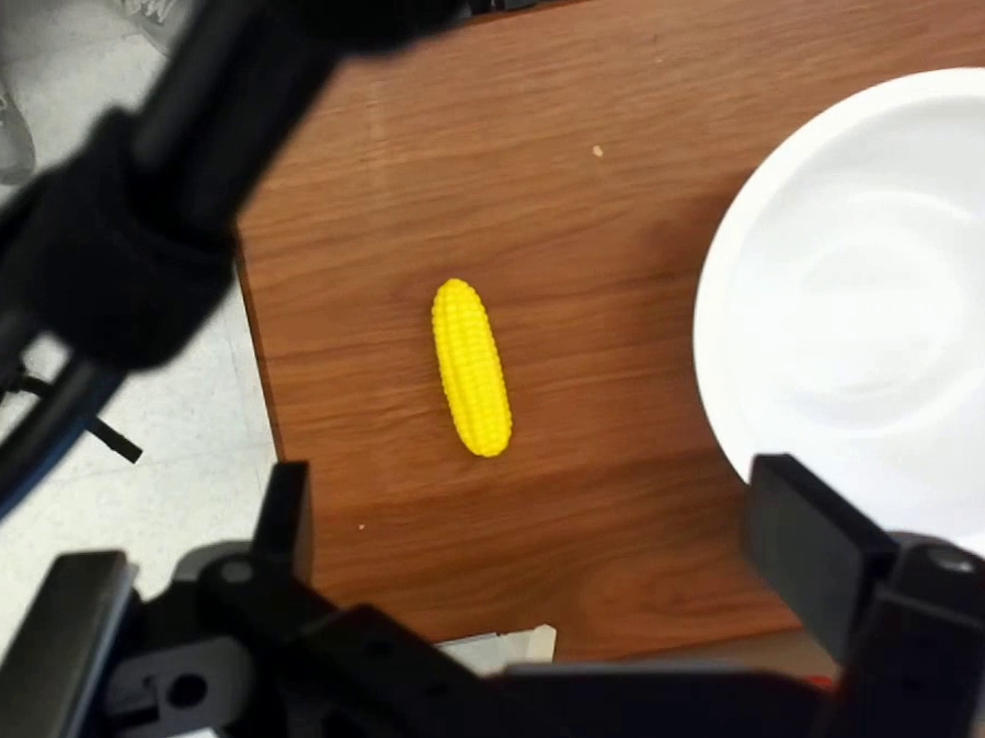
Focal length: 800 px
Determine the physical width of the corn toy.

Approximately 31 millimetres.

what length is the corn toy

Approximately 93 millimetres.

